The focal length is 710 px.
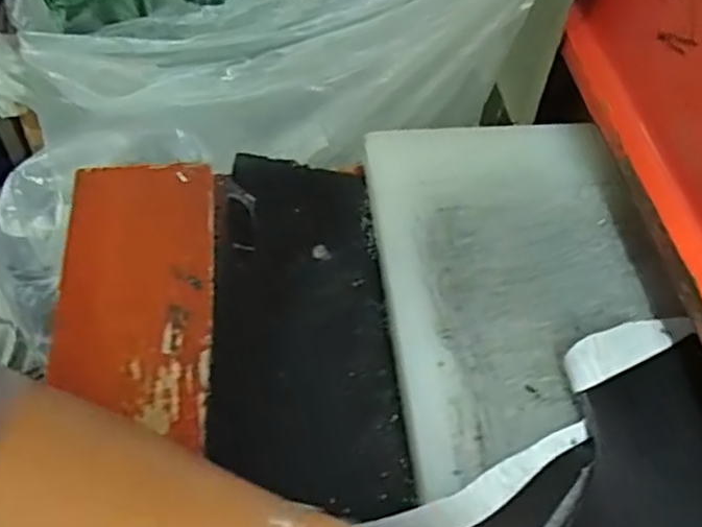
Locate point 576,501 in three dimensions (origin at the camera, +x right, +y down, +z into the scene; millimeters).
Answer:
(142, 150, 445)

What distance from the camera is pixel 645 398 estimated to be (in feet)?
1.579

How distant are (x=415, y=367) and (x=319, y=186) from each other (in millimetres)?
192

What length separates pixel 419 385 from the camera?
0.495 meters

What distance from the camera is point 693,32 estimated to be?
480 millimetres

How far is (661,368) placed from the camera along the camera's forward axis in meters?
0.494

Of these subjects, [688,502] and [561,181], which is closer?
[688,502]

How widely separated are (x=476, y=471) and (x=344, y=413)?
0.106 m

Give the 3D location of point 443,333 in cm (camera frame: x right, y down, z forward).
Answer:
(6.8, 5.1, 51.5)

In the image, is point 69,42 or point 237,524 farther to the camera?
point 69,42

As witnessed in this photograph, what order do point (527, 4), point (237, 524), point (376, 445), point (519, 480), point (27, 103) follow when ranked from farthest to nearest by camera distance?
point (27, 103) → point (527, 4) → point (376, 445) → point (519, 480) → point (237, 524)

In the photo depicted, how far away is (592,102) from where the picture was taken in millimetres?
607

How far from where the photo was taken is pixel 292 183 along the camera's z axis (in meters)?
0.602

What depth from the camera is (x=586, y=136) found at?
2.063ft

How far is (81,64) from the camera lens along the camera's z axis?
2.625ft

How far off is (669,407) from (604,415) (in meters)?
0.052

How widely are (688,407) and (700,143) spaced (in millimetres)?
186

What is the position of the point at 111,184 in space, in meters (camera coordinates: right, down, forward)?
(-0.199, -0.067, 0.606)

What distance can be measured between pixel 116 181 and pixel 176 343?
16.9 cm

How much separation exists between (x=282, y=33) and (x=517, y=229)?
308 mm

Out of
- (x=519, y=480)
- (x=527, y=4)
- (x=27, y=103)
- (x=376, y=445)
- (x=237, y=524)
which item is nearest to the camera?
(x=237, y=524)

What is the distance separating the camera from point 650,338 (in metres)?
0.505

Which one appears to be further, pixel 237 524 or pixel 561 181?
pixel 561 181
